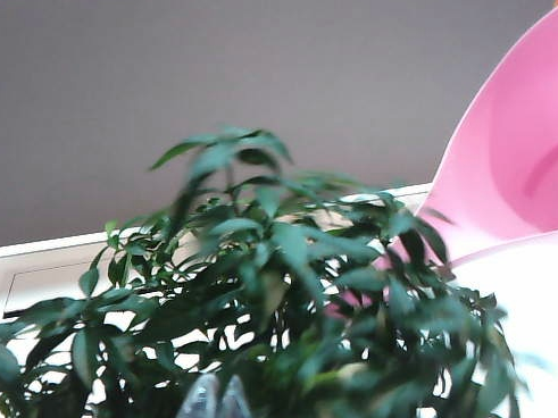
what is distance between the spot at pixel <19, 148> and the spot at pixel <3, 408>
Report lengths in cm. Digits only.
51.3
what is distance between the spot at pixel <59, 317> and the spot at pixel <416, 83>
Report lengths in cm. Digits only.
65.4
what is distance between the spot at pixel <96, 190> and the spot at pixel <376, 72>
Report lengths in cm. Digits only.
42.3
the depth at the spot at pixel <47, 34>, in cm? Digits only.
58.9
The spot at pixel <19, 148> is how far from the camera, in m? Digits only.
0.647
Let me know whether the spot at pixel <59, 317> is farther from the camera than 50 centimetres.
no
